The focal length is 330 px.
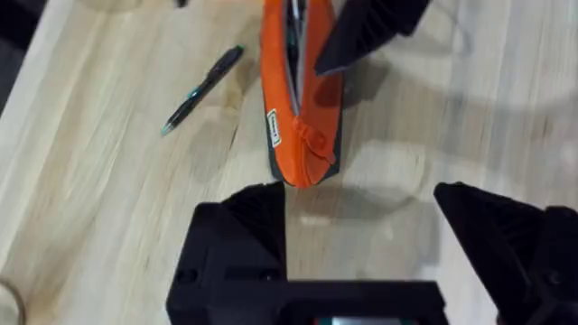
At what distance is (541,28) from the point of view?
14.83 inches

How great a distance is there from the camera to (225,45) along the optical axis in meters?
0.417

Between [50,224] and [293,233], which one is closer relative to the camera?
[293,233]

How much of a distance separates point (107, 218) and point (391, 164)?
336mm

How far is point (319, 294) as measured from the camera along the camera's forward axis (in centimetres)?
9.5

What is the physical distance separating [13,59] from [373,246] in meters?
1.843

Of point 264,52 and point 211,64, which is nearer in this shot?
point 264,52

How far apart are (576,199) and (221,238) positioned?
39.2 cm

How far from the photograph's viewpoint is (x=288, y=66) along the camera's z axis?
297mm

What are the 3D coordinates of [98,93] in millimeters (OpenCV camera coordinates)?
(-242, -93, 424)

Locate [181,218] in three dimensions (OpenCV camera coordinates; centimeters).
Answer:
(-12.2, 6.1, 38.1)

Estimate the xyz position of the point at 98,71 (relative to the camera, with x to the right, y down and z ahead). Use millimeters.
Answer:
(-245, -123, 430)

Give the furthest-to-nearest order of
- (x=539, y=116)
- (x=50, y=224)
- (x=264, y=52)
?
(x=50, y=224) > (x=539, y=116) > (x=264, y=52)

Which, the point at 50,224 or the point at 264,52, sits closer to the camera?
the point at 264,52

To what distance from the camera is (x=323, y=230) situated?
362 millimetres

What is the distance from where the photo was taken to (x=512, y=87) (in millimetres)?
369

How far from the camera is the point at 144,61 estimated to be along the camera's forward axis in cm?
42.5

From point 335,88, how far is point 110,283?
1.089ft

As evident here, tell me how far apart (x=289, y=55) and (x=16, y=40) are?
1.408 m

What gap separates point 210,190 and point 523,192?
34.1 centimetres

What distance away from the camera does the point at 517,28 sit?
38.0 cm

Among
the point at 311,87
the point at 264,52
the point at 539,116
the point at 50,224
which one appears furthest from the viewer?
the point at 50,224

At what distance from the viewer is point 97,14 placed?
0.446 metres
